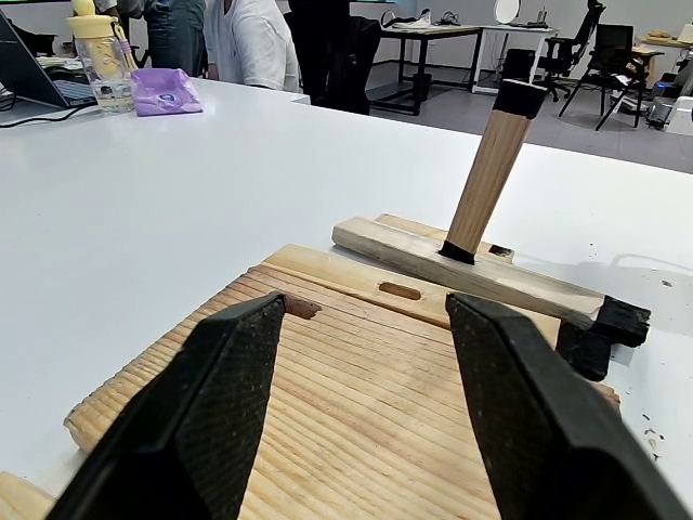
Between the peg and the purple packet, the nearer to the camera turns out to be the peg.
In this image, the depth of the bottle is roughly 0.60 meters.
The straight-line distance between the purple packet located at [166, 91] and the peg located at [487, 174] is 0.68 meters.
